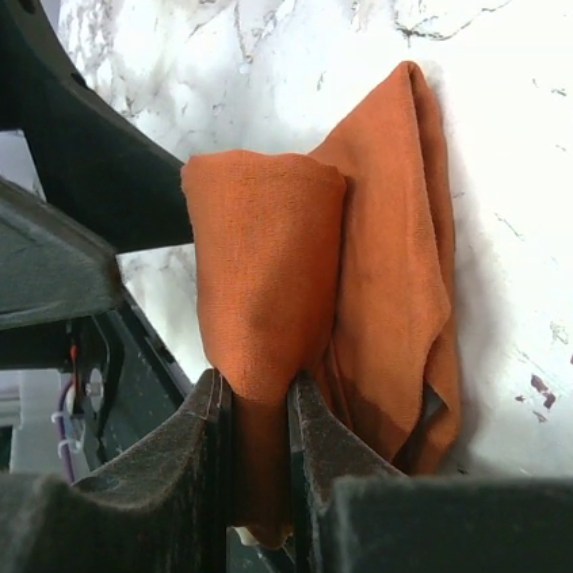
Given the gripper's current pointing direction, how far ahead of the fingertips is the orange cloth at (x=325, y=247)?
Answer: About 1.5 centimetres.
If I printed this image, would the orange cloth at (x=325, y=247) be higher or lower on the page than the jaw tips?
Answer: Higher.
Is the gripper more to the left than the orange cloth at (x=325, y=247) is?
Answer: Yes.
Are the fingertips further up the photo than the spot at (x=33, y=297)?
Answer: No.
